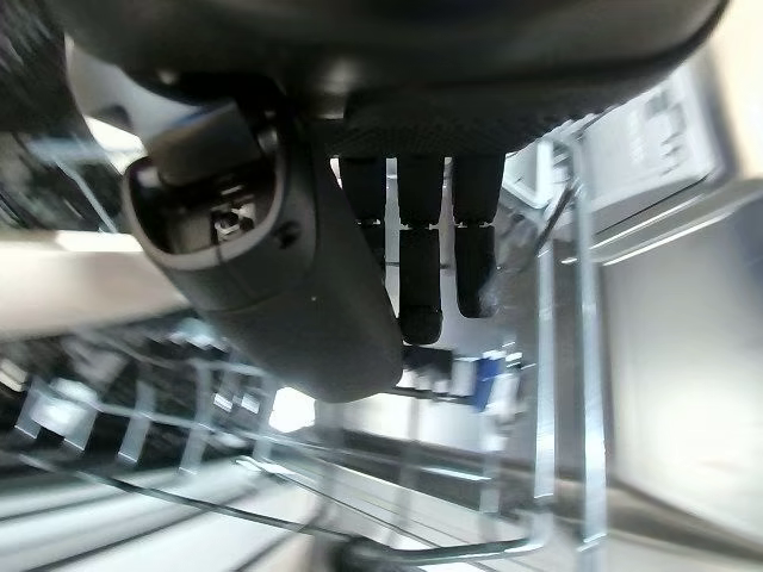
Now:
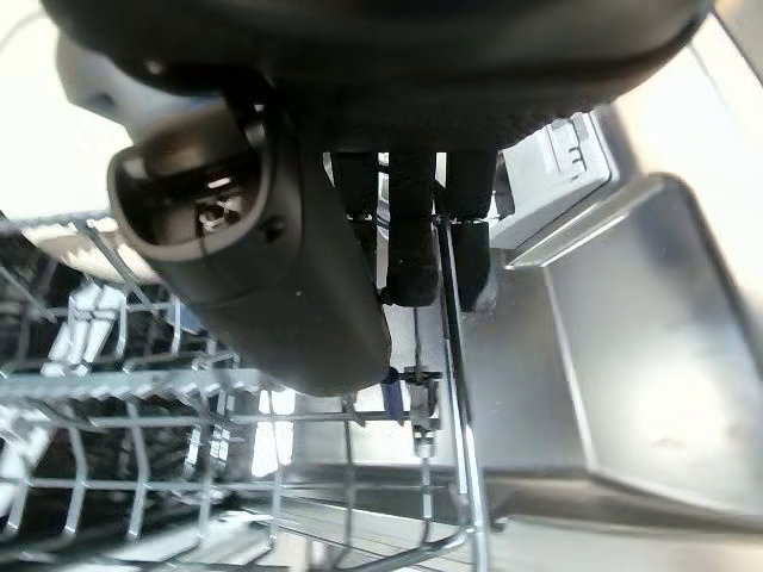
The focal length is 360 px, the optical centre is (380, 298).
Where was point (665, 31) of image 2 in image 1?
on the gripper
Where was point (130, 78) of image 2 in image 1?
on the gripper
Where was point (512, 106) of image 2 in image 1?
on the gripper
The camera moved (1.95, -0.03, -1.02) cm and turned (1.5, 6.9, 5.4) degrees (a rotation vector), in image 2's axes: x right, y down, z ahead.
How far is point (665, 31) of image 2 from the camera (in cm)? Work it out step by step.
Same point in image 1: it moves with the camera, so can't triangulate
Estimated depth ~ 4.4 cm
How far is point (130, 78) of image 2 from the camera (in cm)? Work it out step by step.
Same point in image 1: it moves with the camera, so can't triangulate
Estimated depth ~ 4.7 cm
